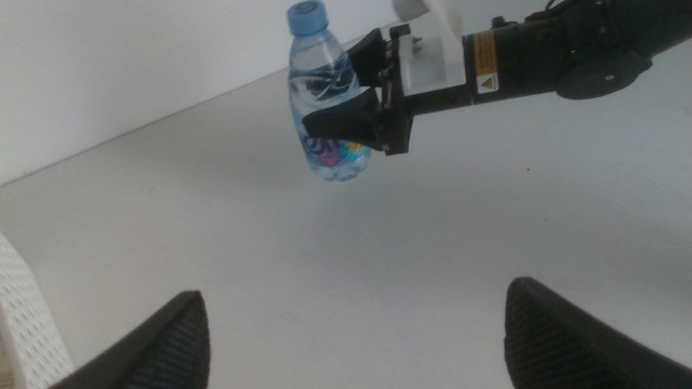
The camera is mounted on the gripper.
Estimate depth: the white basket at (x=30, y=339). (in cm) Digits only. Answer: 36.5
